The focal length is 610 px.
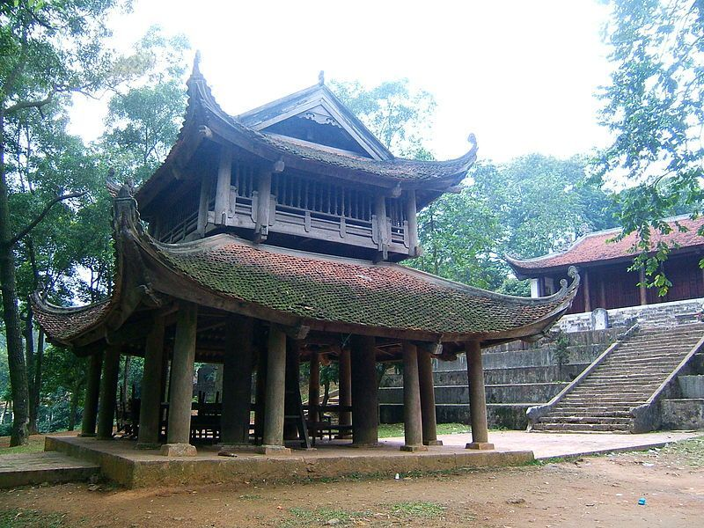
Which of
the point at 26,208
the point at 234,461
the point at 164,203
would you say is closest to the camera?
the point at 234,461

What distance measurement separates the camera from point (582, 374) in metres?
22.0

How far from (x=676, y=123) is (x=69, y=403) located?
116ft

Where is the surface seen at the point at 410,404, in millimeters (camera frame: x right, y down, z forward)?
(1097, 2631, 11414)

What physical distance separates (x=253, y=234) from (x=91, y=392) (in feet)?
20.0

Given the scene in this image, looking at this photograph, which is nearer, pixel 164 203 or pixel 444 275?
pixel 164 203

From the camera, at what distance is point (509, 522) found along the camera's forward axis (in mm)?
6836

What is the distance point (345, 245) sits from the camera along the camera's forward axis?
13312 millimetres

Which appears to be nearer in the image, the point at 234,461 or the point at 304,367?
the point at 234,461

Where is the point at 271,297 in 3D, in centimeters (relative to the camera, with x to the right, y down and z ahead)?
(-128, 53, 970)

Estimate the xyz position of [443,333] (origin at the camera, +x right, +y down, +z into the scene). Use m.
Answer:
(1.67, 1.26, 11.13)

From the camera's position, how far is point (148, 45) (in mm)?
29266

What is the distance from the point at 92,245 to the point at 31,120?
575cm

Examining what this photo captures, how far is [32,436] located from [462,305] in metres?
20.3

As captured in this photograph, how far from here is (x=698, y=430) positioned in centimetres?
1712

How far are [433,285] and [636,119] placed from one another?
19.2 feet

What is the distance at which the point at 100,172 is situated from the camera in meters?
23.9

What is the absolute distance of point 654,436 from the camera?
15.9 m

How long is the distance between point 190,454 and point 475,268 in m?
21.8

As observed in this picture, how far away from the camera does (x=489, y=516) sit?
23.4 ft

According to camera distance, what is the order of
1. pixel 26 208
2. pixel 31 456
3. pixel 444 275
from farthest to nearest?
pixel 444 275 > pixel 26 208 > pixel 31 456

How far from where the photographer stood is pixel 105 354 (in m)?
14.4

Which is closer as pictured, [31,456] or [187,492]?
[187,492]
